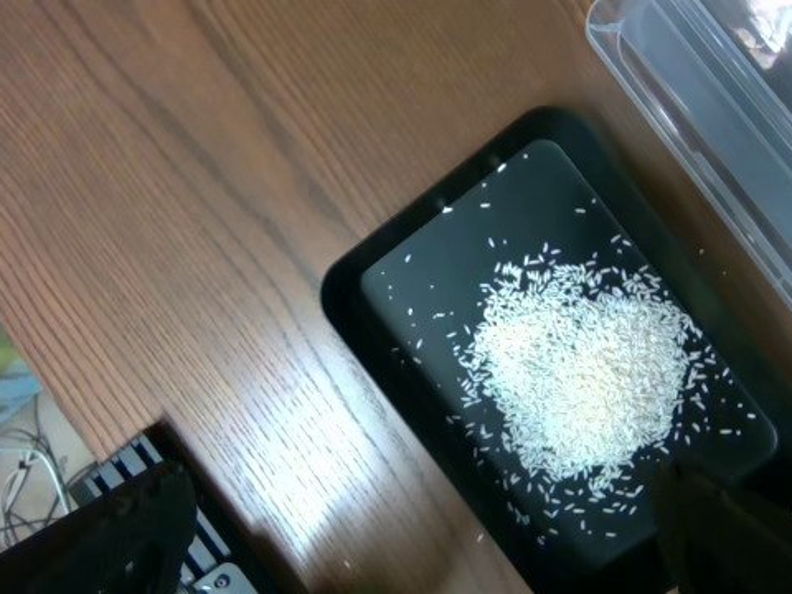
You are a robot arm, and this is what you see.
| remaining stroke from the fingertips to the black tray @ (558, 198) | 264 mm |
| TCP lateral offset to the black tray @ (558, 198) | Right by 90 mm |
